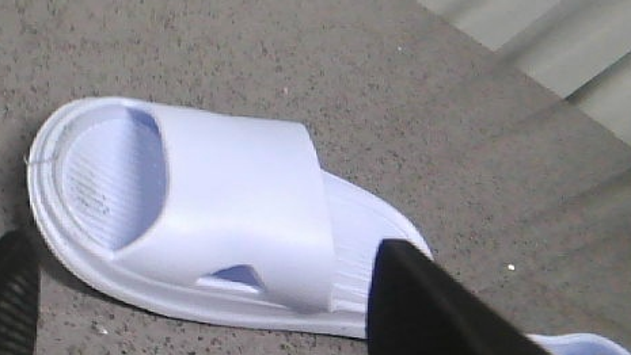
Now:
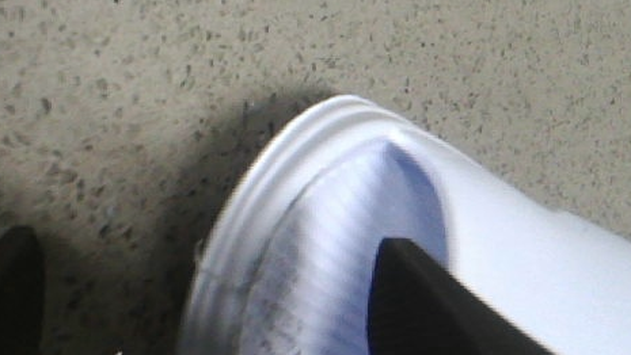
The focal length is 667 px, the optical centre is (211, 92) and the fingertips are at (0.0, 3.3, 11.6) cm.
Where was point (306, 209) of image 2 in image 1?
[89, 142]
